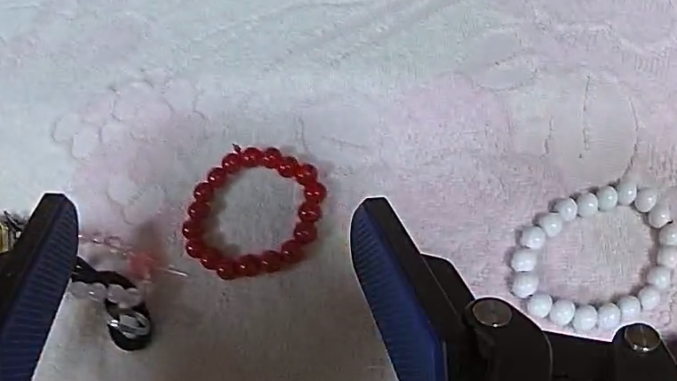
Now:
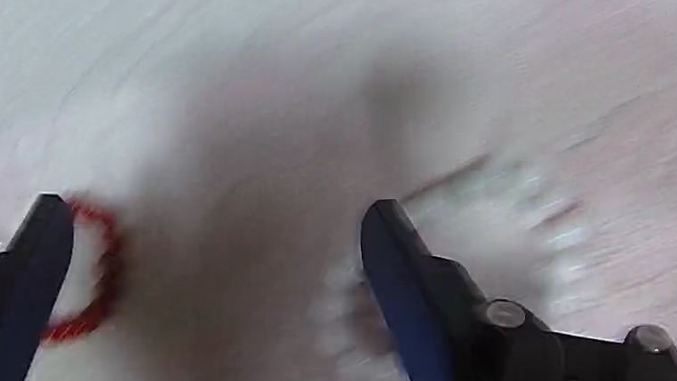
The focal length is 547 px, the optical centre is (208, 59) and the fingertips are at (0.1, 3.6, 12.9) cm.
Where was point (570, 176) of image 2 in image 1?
[673, 205]
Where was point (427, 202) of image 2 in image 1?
[575, 204]
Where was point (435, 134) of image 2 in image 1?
[587, 159]
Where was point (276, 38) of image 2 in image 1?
[477, 67]
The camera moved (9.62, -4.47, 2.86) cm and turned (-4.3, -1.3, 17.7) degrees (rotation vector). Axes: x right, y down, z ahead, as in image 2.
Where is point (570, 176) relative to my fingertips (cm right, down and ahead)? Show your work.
In image 1: (673, 205)
Lens distortion: too large to triangulate
Estimated depth ~ 12.3 cm
Right of the camera ~ 9.9 cm
Down from the camera ~ 3.2 cm
Offset = (right, down, depth) - fingertips = (9.9, 3.2, 12.3) - (0.1, 3.6, 12.9) = (9.8, -0.4, -0.6) cm
Is that point where the fingertips would close? no
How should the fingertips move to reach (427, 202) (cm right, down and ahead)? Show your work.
In image 1: (575, 204)
Lens distortion: too large to triangulate
Estimated depth ~ 14.3 cm
Right of the camera ~ 6.2 cm
Down from the camera ~ 4.1 cm
Offset = (right, down, depth) - fingertips = (6.2, 4.1, 14.3) - (0.1, 3.6, 12.9) = (6.1, 0.5, 1.4) cm
Is that point where the fingertips would close? no
